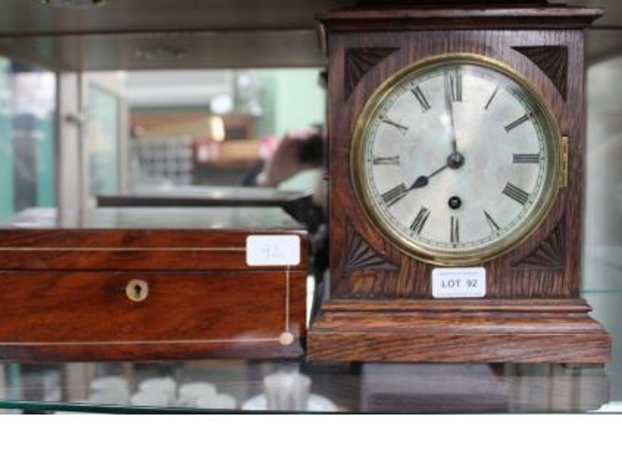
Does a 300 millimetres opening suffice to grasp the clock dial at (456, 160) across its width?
yep

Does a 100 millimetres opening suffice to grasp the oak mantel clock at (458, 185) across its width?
nope

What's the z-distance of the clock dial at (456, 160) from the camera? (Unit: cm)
Somewhere near 89 centimetres.

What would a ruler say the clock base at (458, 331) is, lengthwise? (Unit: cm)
24 centimetres.

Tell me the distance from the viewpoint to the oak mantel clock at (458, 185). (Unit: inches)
It's about 35 inches away.

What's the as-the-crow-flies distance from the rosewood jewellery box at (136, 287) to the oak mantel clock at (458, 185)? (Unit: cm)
Around 28 centimetres.

